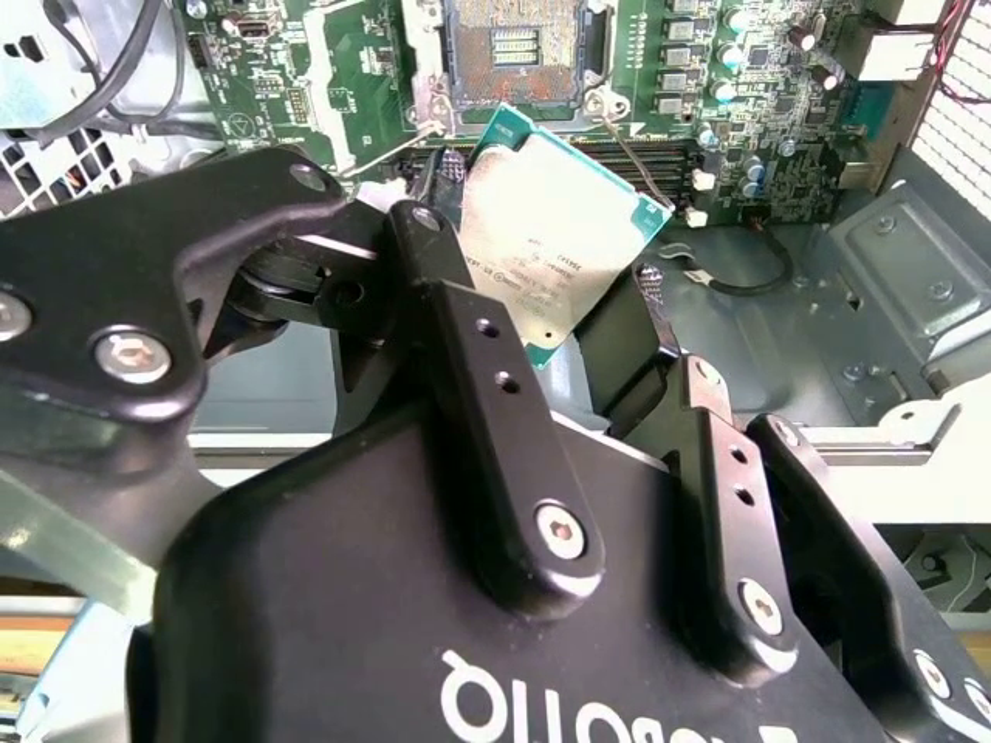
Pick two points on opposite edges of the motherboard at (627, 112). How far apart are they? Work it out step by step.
True size ≈ 30.5 cm
Opposite edges: (216, 112), (883, 112)
Size in pixels = 883 - 216 = 667 px
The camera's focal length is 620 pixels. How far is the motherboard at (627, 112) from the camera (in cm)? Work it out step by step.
Depth = focal length × true size / size in pixels = 620 × 30.5 / 667 = 28.4 cm
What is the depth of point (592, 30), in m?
0.258
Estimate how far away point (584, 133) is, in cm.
29.0
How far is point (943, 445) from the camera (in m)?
0.211
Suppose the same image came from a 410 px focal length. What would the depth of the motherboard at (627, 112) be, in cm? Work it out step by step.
Depth = focal length × true size / size in pixels = 410 × 30.5 / 667 = 18.7 cm
